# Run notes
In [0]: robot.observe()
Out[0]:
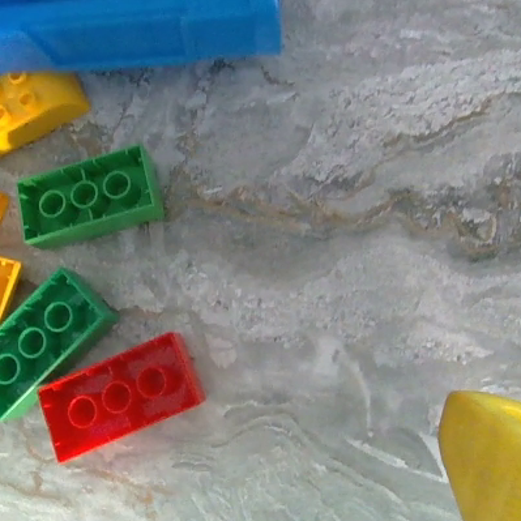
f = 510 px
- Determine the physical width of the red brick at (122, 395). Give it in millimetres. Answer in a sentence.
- I'd put it at 31 mm.
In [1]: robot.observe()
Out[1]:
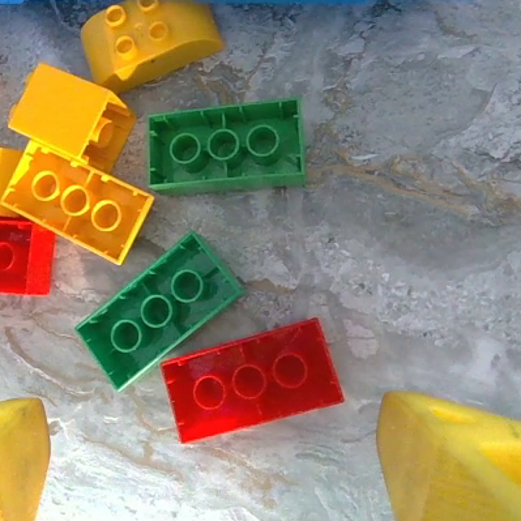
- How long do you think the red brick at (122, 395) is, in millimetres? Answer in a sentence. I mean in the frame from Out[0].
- I'd guess 66 mm.
